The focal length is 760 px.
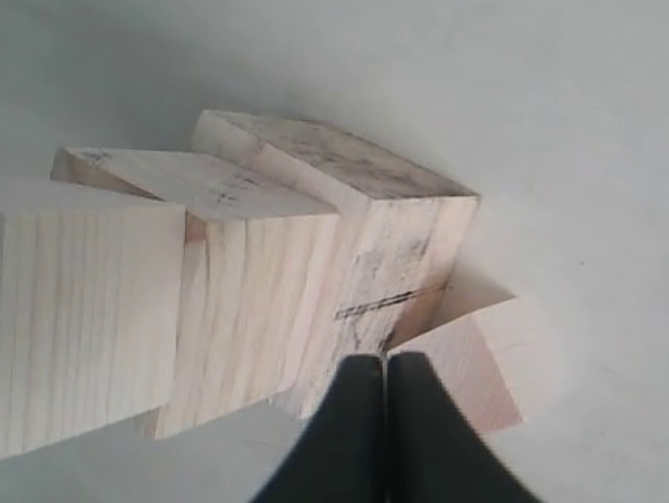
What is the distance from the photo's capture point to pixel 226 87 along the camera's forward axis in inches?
14.13

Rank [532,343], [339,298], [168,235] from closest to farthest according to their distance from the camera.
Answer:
[168,235] < [339,298] < [532,343]

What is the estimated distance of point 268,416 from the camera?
363mm

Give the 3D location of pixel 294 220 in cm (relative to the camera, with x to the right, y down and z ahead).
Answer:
(-1.1, -0.9, 21.5)

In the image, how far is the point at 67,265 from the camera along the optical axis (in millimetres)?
169

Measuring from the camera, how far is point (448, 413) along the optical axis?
0.097m

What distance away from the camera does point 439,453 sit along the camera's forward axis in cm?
8.8

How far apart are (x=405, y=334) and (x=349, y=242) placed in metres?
0.071

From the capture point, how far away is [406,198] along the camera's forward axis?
24.5cm

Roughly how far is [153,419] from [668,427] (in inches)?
6.72

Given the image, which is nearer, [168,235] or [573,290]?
[168,235]

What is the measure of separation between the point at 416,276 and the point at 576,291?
58mm

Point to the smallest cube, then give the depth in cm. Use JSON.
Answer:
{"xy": [475, 362], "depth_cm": 25.7}

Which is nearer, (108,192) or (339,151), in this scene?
(108,192)

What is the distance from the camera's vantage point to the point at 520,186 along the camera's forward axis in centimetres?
28.3

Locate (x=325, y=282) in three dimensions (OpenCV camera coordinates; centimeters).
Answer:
(-0.3, 1.0, 24.1)

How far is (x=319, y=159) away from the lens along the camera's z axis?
0.253 m

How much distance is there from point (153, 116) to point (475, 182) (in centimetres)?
17.8
